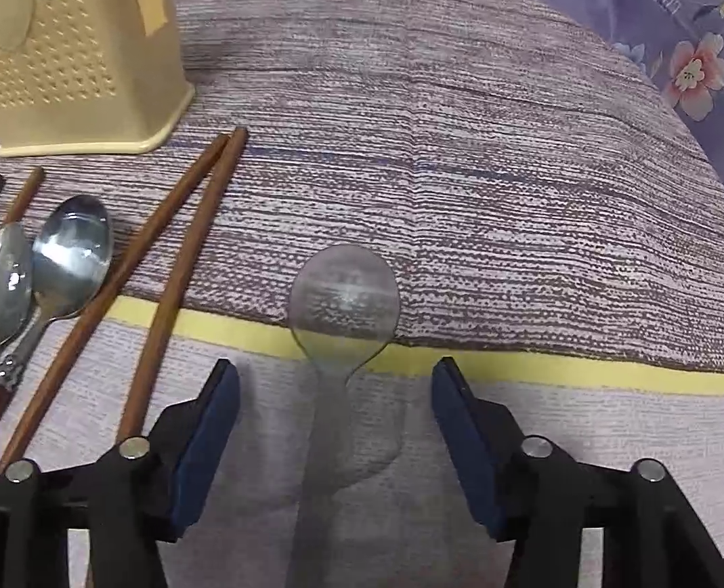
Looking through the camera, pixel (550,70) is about 24.5 cm away.
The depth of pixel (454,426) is 10.0 cm.
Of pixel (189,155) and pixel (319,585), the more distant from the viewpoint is pixel (189,155).
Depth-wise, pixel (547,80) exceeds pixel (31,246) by 10.3 cm.
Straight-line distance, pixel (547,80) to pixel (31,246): 31.0 cm.
